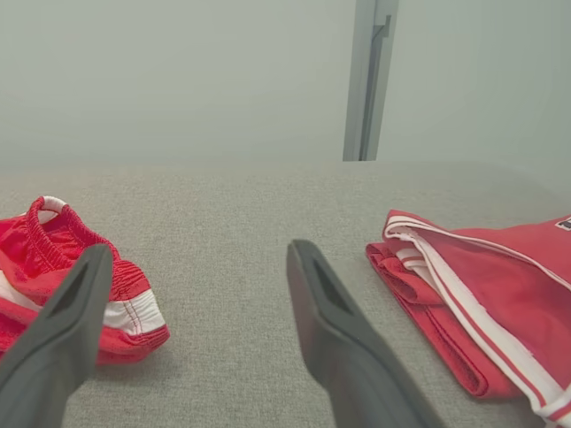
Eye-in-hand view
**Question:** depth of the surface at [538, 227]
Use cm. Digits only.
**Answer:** 37.0

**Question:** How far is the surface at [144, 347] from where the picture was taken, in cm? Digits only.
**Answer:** 22.5

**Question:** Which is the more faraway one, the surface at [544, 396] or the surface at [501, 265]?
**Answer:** surface at [501, 265]

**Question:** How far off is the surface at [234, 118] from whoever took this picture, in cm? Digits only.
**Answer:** 83.6

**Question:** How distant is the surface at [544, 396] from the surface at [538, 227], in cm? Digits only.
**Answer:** 16.5

